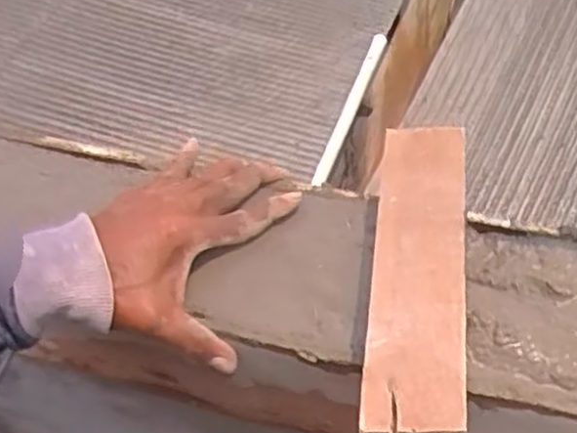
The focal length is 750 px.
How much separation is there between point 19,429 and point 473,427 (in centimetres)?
58.9

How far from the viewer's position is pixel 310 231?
1.711ft

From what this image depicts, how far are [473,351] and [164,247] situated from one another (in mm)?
206

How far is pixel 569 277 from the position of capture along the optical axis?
0.472 metres

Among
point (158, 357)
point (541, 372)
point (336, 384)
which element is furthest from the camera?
point (158, 357)

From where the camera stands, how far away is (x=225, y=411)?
1.846 feet

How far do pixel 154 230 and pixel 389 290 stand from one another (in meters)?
0.157

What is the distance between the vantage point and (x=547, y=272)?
1.568 feet

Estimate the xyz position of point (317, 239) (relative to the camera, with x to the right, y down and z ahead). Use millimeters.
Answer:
(21, 17, 516)

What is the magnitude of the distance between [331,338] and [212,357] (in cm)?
7.7

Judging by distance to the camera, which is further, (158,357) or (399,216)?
(158,357)

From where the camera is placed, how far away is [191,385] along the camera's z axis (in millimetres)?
551

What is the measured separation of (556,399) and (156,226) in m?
0.270

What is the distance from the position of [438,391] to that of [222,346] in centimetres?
14.9

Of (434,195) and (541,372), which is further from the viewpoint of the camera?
(434,195)

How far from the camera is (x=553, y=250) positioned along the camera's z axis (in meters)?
0.488

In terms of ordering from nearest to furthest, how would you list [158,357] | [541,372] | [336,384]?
[541,372] → [336,384] → [158,357]

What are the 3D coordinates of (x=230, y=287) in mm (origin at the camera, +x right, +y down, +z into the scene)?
(-37, 48, 501)

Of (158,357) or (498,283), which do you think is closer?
(498,283)

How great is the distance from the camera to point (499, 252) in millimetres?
497

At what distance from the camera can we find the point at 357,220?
52.3 centimetres

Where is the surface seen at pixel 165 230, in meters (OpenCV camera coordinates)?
(-0.077, 0.010, 0.490)

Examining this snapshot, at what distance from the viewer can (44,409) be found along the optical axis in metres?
0.774
